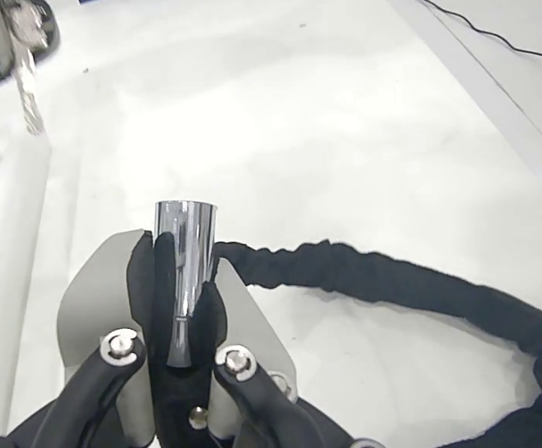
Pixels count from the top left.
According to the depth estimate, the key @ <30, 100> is 14cm from the camera.
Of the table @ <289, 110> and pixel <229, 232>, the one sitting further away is the table @ <289, 110>.
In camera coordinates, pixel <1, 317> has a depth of 21cm.
